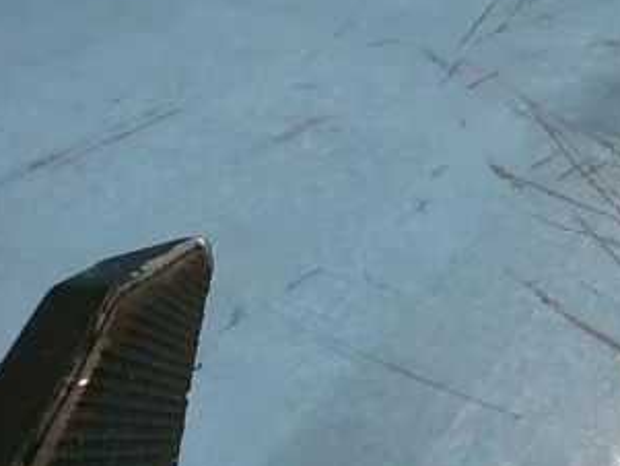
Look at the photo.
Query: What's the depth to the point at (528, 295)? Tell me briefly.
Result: Maybe 0.169 metres.
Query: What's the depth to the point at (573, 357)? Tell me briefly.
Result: Maybe 0.155 metres.
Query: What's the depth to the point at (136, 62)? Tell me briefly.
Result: Maybe 0.278 metres.
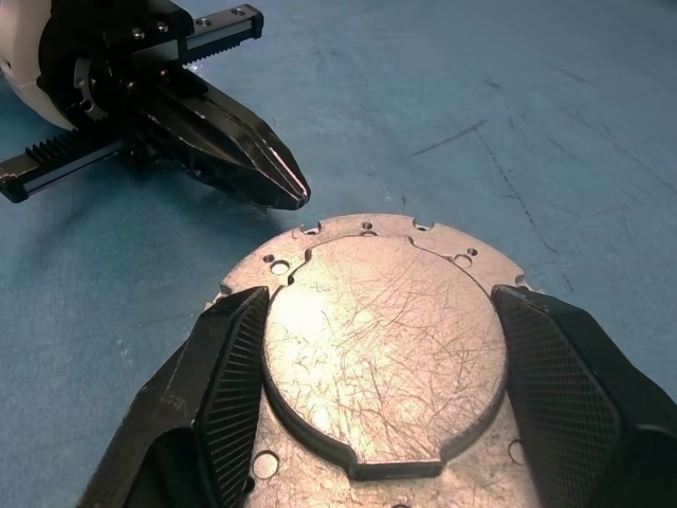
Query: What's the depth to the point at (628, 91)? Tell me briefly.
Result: Maybe 0.275 metres.
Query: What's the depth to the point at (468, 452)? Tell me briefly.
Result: Maybe 0.081 metres.
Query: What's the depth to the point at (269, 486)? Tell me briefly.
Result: Maybe 0.078 metres.
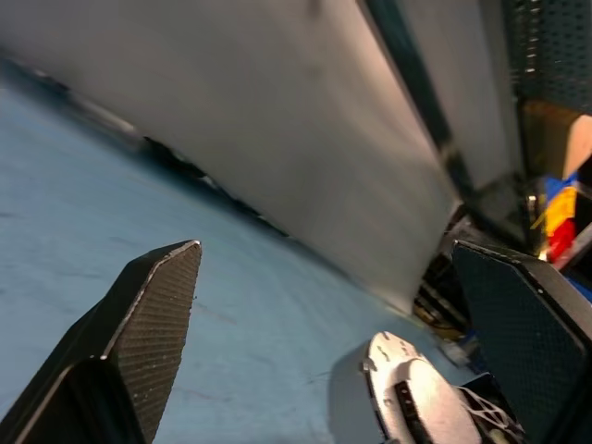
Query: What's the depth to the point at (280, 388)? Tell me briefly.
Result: Maybe 0.330 metres.
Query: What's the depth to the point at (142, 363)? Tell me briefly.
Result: Maybe 0.069 metres.
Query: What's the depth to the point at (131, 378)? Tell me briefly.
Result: Maybe 0.065 metres.
